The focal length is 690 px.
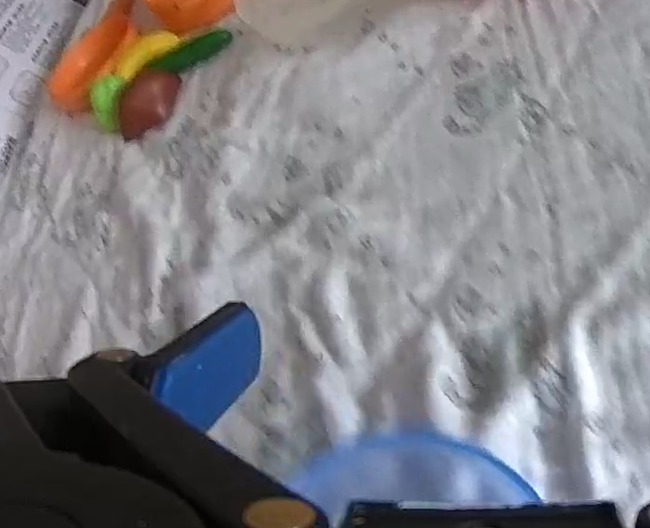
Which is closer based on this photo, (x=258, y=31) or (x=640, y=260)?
(x=640, y=260)

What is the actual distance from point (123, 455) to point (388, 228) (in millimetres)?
236

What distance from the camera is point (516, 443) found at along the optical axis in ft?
0.759

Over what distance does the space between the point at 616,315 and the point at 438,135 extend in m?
0.128

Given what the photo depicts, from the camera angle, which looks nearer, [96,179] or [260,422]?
[260,422]

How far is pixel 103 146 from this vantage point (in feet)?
1.558

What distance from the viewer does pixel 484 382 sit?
0.248 m

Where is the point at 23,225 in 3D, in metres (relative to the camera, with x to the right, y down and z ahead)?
(-0.235, -0.021, 0.499)

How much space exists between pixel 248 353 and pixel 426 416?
13.5 cm

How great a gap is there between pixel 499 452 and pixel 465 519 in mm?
184

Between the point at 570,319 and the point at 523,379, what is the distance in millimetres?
28

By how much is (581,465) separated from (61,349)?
0.305 m

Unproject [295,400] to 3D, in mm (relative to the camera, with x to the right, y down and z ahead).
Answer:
(-14, 58, 291)

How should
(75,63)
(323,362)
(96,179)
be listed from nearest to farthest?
(323,362), (96,179), (75,63)

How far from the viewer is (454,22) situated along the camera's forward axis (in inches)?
13.61

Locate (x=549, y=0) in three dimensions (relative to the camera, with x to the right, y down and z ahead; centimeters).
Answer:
(11.3, -13.4, 32.0)

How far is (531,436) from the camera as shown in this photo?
229mm

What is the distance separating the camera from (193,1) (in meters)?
0.453

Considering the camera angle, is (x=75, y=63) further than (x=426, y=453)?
Yes

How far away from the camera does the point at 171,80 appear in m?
0.452

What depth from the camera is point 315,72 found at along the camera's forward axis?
0.379 metres

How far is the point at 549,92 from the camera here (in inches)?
11.66

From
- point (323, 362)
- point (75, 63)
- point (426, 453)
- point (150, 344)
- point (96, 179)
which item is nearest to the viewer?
point (426, 453)
